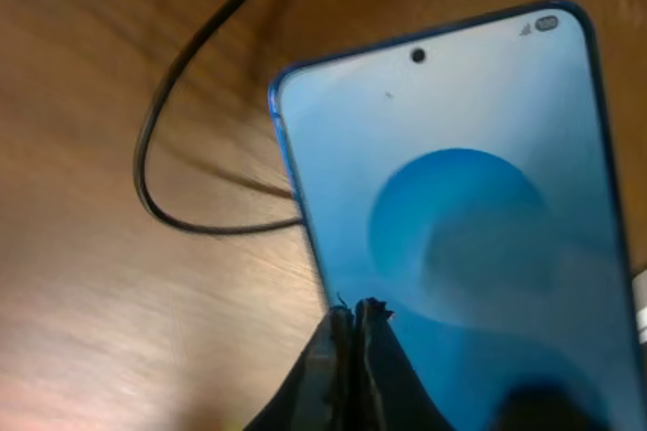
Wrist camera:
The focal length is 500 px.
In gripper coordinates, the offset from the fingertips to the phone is 19mm right, 28mm up and 37mm forward.
